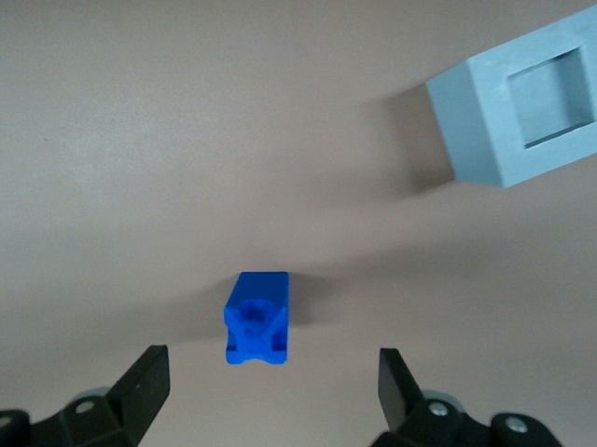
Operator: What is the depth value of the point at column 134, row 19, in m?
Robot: 0.288 metres, roughly.
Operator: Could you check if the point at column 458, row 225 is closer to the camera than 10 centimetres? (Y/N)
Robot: N.
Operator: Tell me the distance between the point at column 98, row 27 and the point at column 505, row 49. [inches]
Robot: Estimated: 12.0 inches.
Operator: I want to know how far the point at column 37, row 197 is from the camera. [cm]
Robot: I'd estimate 31.2 centimetres.
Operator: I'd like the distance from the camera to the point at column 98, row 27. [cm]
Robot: Roughly 28.8 centimetres from the viewpoint.
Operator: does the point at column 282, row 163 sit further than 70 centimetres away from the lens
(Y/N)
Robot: N.
